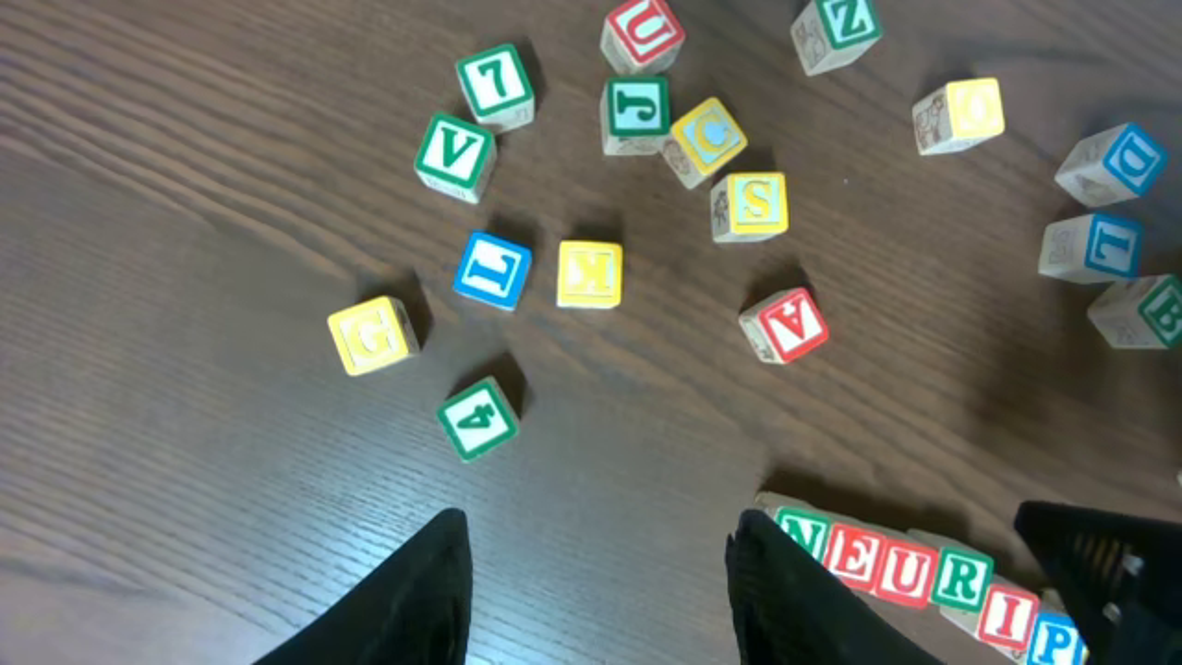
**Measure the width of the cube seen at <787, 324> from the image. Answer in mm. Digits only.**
40

